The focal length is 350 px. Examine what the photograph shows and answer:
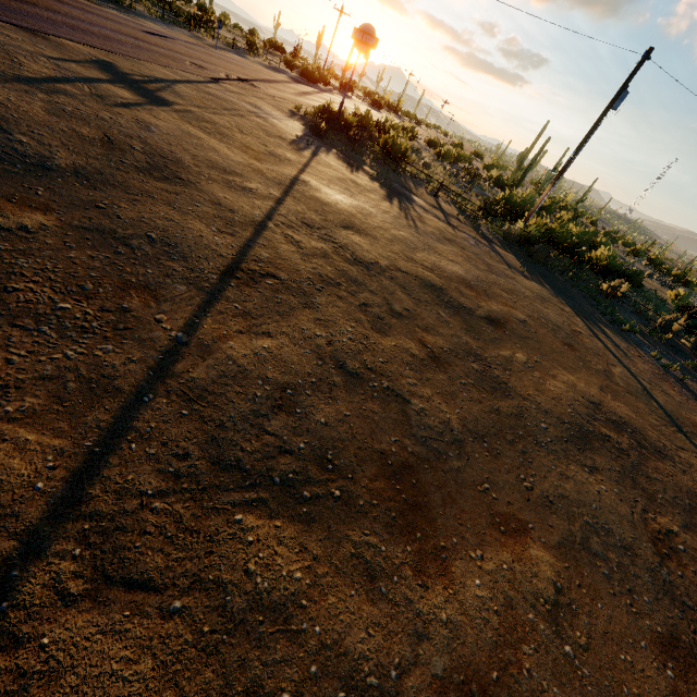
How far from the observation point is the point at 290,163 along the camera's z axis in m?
10.7

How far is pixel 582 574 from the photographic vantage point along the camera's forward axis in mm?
3895

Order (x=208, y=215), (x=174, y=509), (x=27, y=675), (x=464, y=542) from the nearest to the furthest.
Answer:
(x=27, y=675), (x=174, y=509), (x=464, y=542), (x=208, y=215)

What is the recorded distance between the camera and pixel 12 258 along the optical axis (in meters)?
3.76

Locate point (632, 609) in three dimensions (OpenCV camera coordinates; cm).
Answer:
(310, 285, 381)

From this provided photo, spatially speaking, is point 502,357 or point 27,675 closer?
point 27,675

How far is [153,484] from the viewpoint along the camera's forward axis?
108 inches

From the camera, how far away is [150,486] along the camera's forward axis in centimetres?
272

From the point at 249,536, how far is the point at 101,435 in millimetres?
1466

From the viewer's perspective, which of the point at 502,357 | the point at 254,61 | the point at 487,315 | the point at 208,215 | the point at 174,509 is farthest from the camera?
the point at 254,61

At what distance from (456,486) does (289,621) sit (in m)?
2.37

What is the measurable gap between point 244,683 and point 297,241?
6.42 m

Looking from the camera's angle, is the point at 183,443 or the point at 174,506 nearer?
the point at 174,506

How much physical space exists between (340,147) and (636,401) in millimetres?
15541

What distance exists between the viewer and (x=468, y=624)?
2.95 metres

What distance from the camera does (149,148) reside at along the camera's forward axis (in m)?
7.07

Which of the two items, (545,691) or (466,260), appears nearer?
(545,691)

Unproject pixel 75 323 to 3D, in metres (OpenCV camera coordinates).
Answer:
(-2.75, -0.25, 3.51)

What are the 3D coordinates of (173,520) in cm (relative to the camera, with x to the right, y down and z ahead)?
(-131, 129, 262)

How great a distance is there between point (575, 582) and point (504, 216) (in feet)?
75.5

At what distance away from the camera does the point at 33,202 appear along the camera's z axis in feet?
15.0

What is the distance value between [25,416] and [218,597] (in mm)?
2034

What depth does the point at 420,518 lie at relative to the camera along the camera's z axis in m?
3.56
